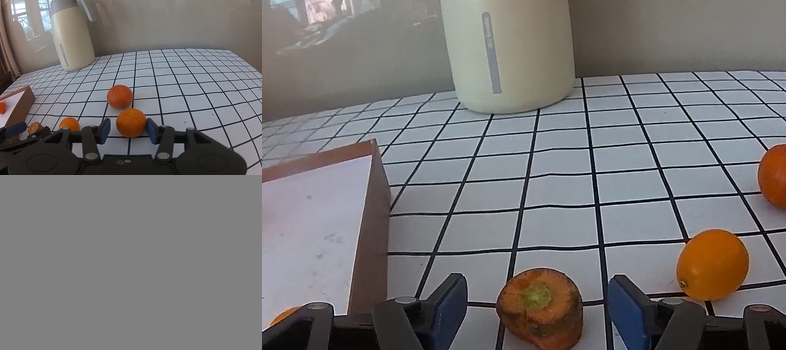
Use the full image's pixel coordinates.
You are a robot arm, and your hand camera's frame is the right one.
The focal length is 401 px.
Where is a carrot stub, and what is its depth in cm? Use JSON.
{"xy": [540, 318], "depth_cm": 14.7}
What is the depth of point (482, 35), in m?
0.351
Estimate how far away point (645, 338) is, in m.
0.097
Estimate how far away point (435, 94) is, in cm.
49.2
